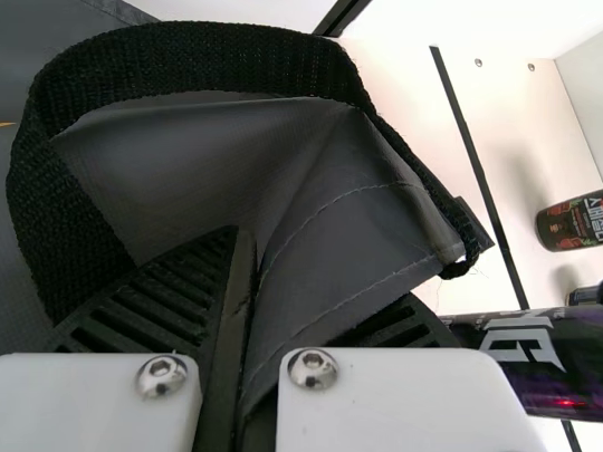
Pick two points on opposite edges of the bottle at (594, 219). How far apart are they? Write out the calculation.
True span ≈ 6.4 cm
Edge pixels: (590, 193), (599, 245)
Span in the image = sqrt((599 - 590)^2 + (245 - 193)^2) = 53 px
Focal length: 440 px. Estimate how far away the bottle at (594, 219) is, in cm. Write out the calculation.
Depth = focal length * true span / span in the image = 440 * 6.4 / 53 = 53.1 cm
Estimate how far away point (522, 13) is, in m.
0.571
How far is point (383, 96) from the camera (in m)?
0.518
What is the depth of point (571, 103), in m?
0.733
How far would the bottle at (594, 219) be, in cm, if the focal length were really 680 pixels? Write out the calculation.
Depth = focal length * true span / span in the image = 680 * 6.4 / 53 = 82.1 cm
